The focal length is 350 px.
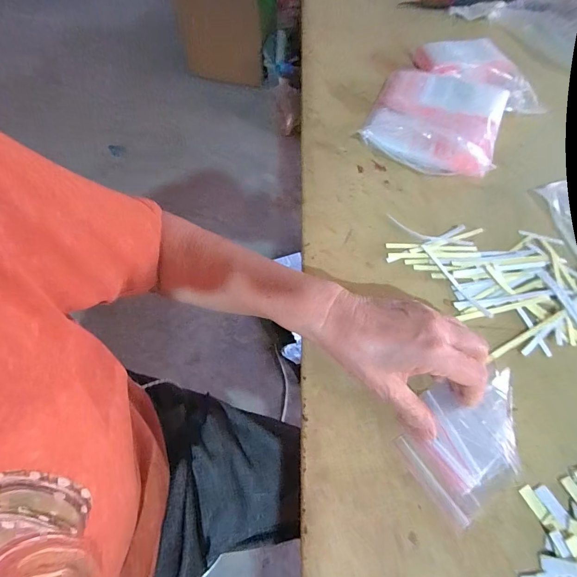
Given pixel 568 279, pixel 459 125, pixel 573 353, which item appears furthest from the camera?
pixel 459 125

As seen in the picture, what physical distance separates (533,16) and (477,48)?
16.5cm

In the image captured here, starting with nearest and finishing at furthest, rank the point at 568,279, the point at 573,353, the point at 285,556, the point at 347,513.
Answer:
1. the point at 347,513
2. the point at 573,353
3. the point at 568,279
4. the point at 285,556

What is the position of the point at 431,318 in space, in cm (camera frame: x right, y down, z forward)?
(10.8, 2.3, 26.4)

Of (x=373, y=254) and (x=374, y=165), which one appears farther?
(x=374, y=165)

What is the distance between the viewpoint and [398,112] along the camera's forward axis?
0.479 metres

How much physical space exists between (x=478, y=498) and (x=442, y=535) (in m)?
0.040

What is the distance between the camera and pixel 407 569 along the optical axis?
0.790 ft

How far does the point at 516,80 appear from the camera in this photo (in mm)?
508

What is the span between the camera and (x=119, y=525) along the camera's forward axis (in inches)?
10.04

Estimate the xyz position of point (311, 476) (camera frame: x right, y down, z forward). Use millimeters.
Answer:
(18, 145, 269)

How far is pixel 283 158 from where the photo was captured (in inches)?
58.83

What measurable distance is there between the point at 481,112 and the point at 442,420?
40.1 centimetres

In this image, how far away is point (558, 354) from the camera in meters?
0.324

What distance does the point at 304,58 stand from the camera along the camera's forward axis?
0.573 meters

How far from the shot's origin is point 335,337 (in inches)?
10.49

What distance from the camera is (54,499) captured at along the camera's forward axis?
20.9 centimetres

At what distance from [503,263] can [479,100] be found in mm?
249

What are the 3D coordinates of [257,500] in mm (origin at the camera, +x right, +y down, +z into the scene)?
(-38, 265, 436)

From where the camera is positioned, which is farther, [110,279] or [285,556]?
[285,556]

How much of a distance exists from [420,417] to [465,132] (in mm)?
360

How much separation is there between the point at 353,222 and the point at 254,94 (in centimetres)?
148.5

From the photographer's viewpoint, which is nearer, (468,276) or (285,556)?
(468,276)
